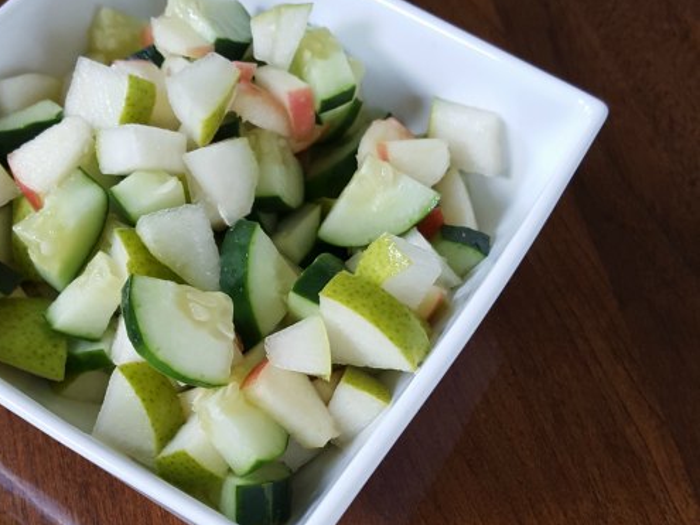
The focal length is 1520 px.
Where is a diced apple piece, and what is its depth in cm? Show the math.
Position in the image: (290, 404)
Endpoints: (252, 370), (331, 439)
Apparent span = √((331 − 252)² + (439 − 370)²) = 105 px
Actual span ≈ 2.6 cm
Depth = focal length × actual span ÷ apparent span = 1520 × 2.6 ÷ 105 = 37.6 cm
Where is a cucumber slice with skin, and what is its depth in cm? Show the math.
Position in the image: (255, 280)
Endpoints: (245, 220), (263, 337)
Apparent span = √((263 − 245)² + (337 − 220)²) = 118 px
Actual span ≈ 3.0 cm
Depth = focal length × actual span ÷ apparent span = 1520 × 3.0 ÷ 118 = 38.6 cm
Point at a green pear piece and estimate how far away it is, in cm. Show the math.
Position in the image: (371, 326)
Endpoints: (323, 290), (420, 361)
Apparent span = √((420 − 323)² + (361 − 290)²) = 120 px
Actual span ≈ 3.0 cm
Depth = focal length × actual span ÷ apparent span = 1520 × 3.0 ÷ 120 = 38.0 cm
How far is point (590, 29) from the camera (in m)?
0.524
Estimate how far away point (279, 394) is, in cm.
37.3
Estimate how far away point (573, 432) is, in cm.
42.3
